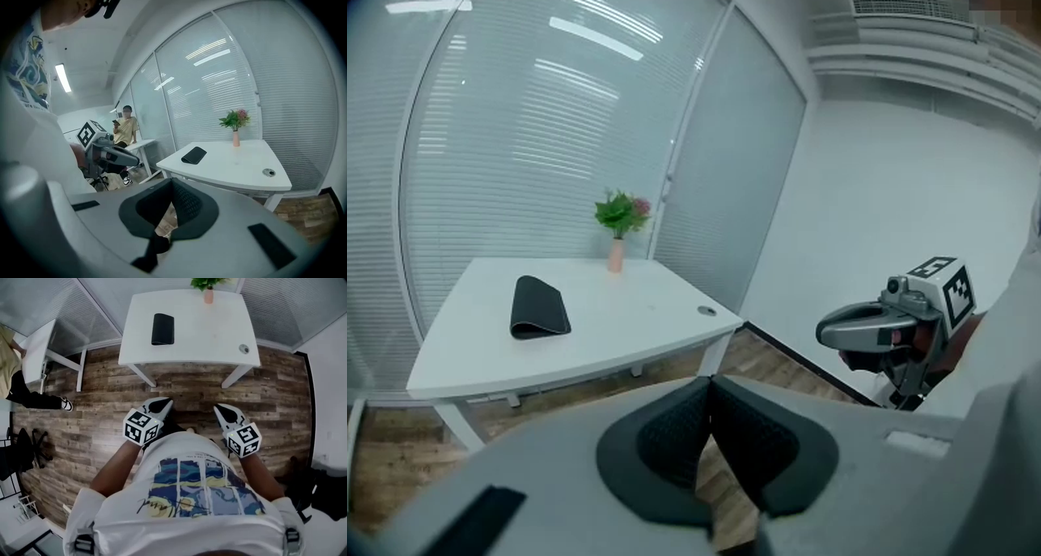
Q: Going by depth from the camera, is the surface at (589, 240) the nearer one relative to the surface at (815, 230)? Answer yes or no.
A: Yes.
Q: Going by depth from the camera, is the dark mat at (538, 307) the nearer one relative to the surface at (825, 130)? Answer yes or no.
A: Yes.
Q: Going by depth from the camera, is the surface at (606, 324) the nearer one relative to the surface at (665, 302)? Answer yes or no.
A: Yes.
Q: Going by depth from the camera, is the surface at (586, 145) the nearer one relative to the surface at (810, 164)? Answer yes or no.
A: Yes.
Q: Distance from the dark mat at (538, 307) to the surface at (665, 302)? Answer in cm. Digits only.
A: 37.2
Q: Straight-line distance, the surface at (815, 230) to the surface at (586, 145)? Answer in cm. Digits only.
A: 179.6
Q: how far apart the surface at (810, 164) and the surface at (589, 240)
Answer in cm. Digits only.
A: 196.3
